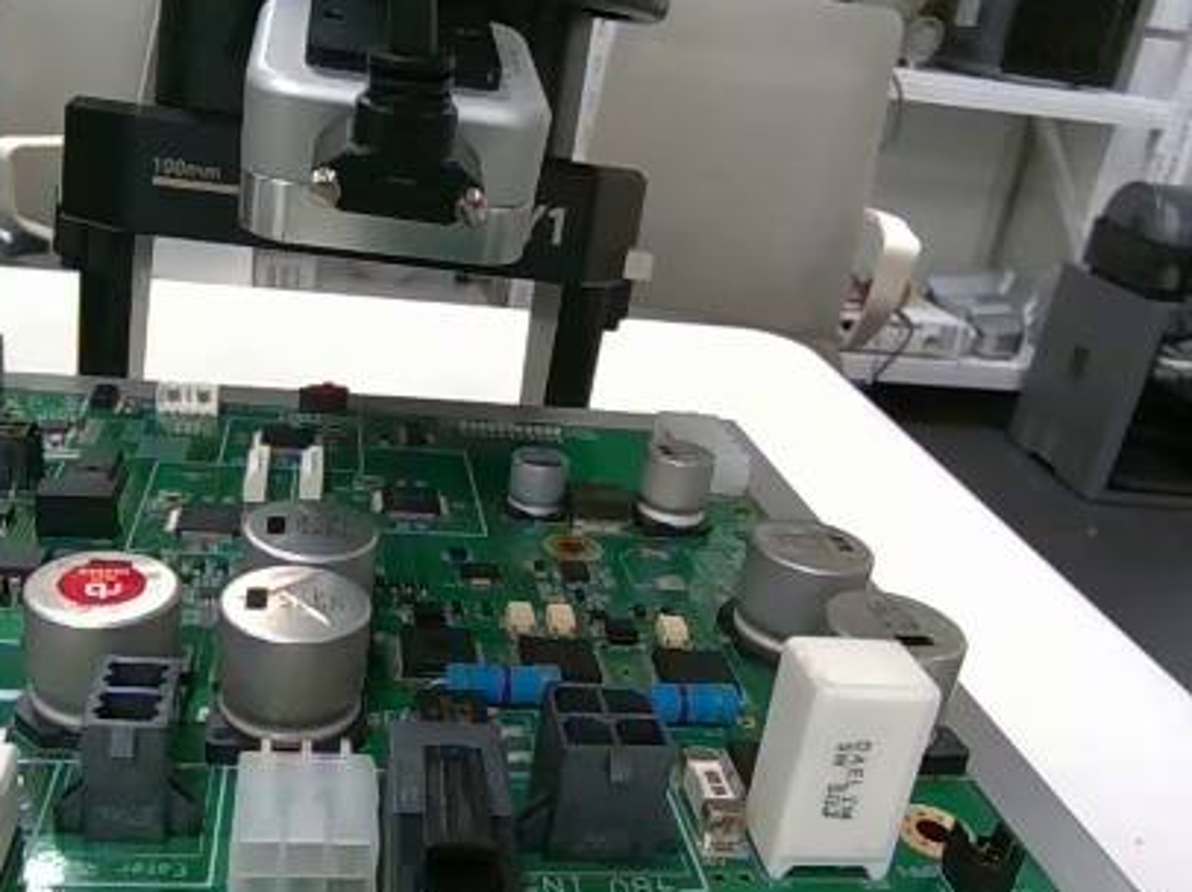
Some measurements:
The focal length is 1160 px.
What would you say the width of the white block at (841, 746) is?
1.6cm
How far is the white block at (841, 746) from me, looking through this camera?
12.0cm
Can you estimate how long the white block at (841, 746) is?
2.4cm
